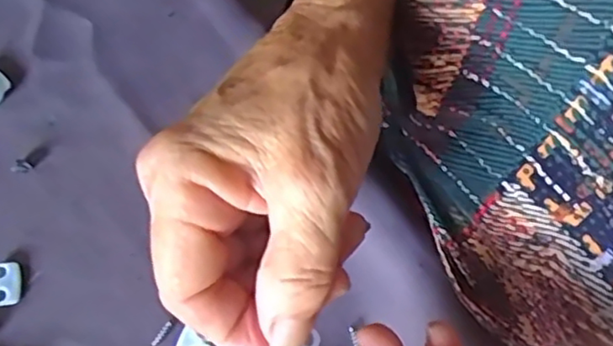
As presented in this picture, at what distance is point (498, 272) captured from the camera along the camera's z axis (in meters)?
0.26

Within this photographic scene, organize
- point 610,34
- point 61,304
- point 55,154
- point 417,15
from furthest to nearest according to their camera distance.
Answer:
1. point 55,154
2. point 61,304
3. point 417,15
4. point 610,34

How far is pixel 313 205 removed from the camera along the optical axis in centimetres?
18.2

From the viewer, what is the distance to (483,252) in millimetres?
264

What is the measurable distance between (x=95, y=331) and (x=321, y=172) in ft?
0.47

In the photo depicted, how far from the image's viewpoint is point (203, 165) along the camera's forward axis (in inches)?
7.35

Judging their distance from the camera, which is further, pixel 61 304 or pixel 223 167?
pixel 61 304

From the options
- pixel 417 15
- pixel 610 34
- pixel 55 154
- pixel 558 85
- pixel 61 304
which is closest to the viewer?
pixel 610 34

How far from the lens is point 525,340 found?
24.4cm

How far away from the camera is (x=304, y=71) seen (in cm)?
19.3

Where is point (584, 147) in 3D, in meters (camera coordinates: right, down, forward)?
(0.092, -0.008, 0.210)

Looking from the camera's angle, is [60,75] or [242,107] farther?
[60,75]

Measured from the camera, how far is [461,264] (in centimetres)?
26.5

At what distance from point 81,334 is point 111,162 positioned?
80 millimetres

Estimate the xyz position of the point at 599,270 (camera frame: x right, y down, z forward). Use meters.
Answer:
(0.103, 0.034, 0.222)

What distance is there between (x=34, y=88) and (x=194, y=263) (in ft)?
0.56

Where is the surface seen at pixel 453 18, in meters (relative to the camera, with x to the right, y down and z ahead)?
(0.050, -0.053, 0.219)

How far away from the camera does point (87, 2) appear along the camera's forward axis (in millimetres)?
333

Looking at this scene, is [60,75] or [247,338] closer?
[247,338]

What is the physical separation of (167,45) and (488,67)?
17.0 cm

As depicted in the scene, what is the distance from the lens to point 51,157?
0.30 metres

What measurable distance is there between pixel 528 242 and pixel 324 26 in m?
0.11

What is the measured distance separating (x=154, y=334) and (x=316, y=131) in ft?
0.43
